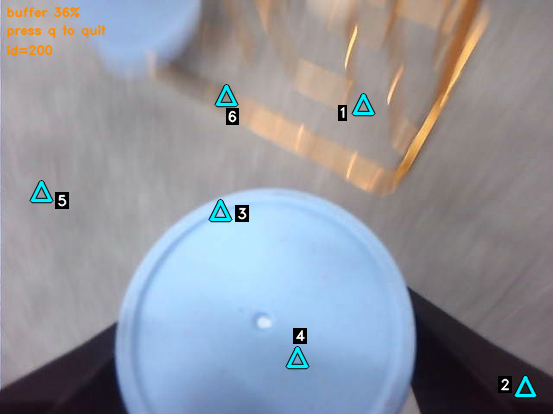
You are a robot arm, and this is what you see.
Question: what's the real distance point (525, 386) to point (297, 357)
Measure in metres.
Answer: Around 0.038 metres

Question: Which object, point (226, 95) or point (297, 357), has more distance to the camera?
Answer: Point (226, 95)

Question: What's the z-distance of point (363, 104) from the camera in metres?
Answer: Around 0.282 metres

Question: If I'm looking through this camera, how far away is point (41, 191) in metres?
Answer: Around 0.312 metres

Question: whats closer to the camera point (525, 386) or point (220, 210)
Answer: Point (525, 386)

